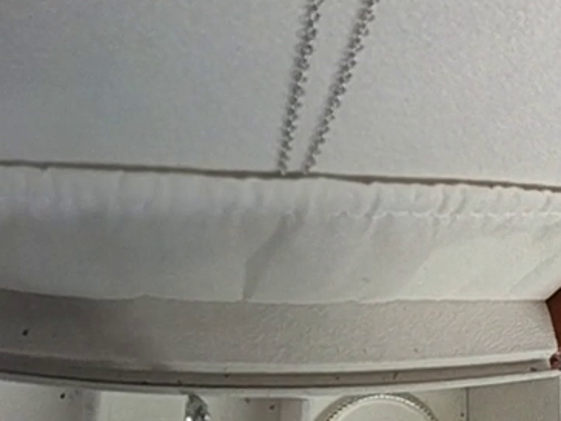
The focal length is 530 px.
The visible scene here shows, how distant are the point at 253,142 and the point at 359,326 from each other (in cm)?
7.4

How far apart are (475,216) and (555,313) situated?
71 millimetres

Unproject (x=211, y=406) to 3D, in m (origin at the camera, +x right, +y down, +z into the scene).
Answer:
(-0.023, 0.069, 0.175)

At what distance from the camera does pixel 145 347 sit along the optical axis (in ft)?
0.415

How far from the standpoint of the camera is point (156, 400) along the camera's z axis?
6.78 inches

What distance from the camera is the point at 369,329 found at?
0.140m

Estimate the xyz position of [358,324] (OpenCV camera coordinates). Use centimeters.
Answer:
(2.1, 3.1, 14.0)

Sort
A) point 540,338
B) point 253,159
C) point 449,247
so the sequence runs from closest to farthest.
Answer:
point 253,159, point 449,247, point 540,338

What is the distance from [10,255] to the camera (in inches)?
4.20

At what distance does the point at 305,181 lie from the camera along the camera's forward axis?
93 mm

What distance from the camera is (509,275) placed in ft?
0.448

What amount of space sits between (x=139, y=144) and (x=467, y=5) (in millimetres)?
55

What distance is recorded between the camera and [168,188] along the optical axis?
0.300ft

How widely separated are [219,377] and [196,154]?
0.067m

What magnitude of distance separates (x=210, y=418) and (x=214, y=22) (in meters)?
0.147

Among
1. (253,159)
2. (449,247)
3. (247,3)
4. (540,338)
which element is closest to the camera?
(247,3)

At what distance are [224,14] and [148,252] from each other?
60mm

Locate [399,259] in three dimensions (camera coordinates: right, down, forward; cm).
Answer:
(2.8, 1.1, 12.0)

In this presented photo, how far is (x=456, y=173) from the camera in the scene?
9.7 cm

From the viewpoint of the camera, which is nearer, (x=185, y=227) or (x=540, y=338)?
(x=185, y=227)

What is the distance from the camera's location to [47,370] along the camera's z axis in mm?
120

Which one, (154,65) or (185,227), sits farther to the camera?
(185,227)

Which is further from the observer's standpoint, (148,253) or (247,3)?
(148,253)
